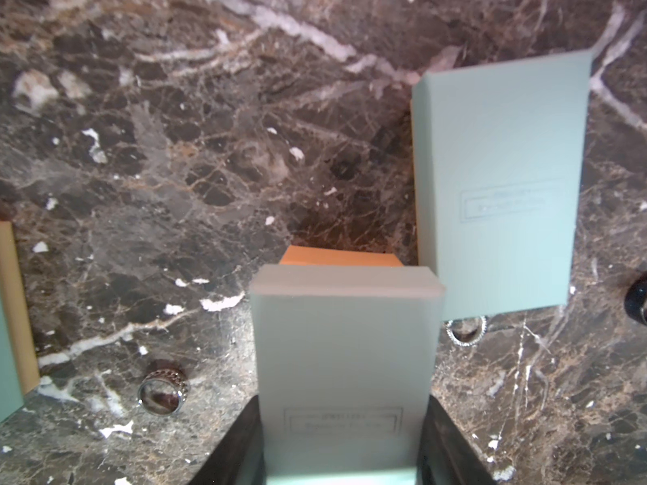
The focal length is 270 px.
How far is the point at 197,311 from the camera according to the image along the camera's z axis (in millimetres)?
133

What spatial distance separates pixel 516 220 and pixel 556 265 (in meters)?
0.024

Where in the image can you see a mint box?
(347, 348)

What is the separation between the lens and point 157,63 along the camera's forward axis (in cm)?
10.8

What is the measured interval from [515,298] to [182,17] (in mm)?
155

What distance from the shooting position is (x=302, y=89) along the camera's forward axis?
10.8 cm

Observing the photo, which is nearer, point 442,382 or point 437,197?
point 437,197

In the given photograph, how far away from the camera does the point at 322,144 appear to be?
113 millimetres

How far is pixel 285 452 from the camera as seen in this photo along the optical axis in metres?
0.083

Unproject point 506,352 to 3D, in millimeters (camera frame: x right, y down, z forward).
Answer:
(95, 53, 134)

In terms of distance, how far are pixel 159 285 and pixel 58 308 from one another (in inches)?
1.96

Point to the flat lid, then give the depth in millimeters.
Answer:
(498,180), 86 millimeters

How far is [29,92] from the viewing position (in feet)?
0.368

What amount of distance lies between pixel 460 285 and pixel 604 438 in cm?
15.4

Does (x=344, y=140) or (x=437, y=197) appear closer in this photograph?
(x=437, y=197)

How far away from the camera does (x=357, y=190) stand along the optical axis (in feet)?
0.383

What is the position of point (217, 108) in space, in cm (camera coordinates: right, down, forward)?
(-4.1, -4.9, 11.1)

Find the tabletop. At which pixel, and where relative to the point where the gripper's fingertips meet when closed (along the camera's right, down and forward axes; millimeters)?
[167, 168], offset (-71, -81, 24)

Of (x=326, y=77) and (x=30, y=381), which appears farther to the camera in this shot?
(x=30, y=381)

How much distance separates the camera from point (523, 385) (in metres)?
0.138
